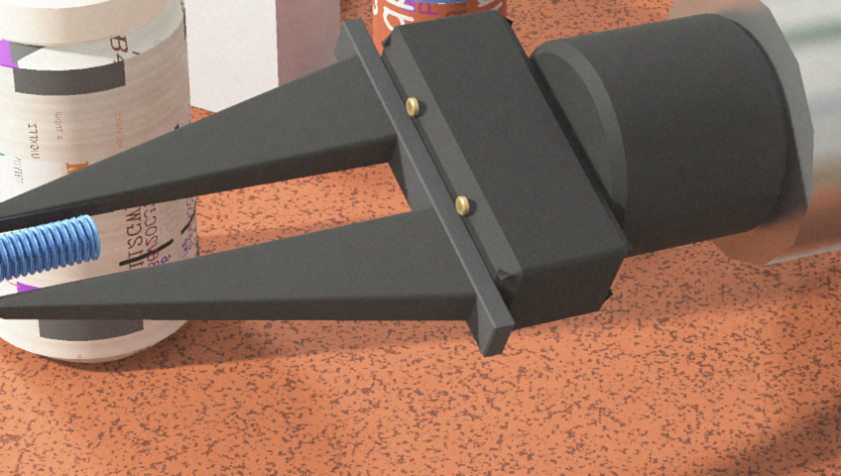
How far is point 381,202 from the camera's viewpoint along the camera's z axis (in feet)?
2.759

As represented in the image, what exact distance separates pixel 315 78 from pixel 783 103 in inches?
4.97

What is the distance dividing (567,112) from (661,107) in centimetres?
2.7

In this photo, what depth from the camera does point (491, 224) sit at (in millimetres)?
653

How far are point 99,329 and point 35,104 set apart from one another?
7.9cm

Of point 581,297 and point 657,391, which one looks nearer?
point 581,297

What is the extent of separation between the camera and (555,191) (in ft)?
2.175

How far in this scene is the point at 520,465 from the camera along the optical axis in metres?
0.727

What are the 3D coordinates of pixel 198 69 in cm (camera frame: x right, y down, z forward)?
(-7.7, -5.8, 88.1)

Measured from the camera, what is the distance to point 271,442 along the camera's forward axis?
735 millimetres

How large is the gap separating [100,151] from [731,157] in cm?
17.9

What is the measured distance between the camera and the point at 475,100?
676 mm

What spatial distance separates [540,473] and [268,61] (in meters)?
0.208

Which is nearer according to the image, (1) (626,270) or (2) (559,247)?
(2) (559,247)

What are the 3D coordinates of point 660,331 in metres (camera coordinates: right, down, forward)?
(0.074, 0.029, 0.781)

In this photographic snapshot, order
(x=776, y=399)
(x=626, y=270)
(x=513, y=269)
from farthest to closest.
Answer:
(x=626, y=270)
(x=776, y=399)
(x=513, y=269)

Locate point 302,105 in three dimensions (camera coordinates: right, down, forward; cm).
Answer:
(-3.1, -3.5, 67.3)

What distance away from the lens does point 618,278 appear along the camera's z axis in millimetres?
805

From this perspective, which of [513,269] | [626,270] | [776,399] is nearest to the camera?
[513,269]

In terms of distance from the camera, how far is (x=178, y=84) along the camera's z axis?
73.2 centimetres

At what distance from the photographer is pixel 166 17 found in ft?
2.370

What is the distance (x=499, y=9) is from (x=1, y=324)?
7.64 inches
